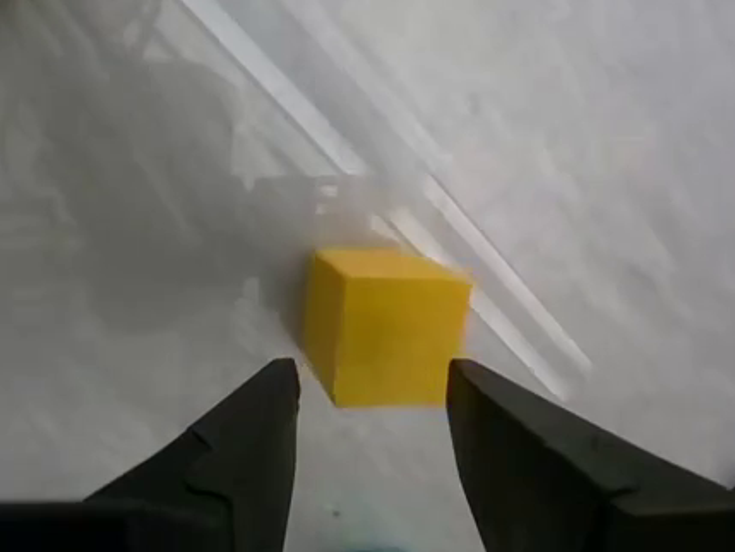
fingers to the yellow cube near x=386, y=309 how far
About 0.020 metres.

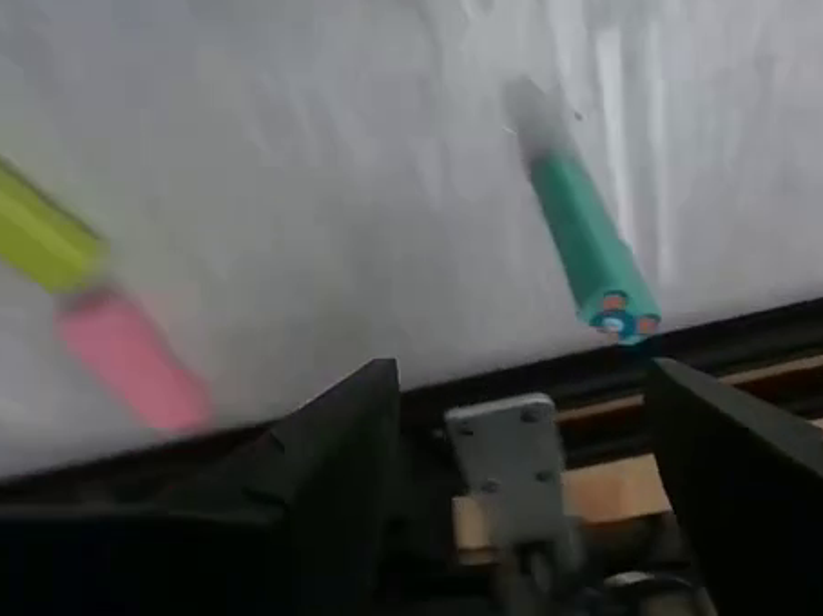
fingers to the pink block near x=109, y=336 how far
About 0.197 metres.

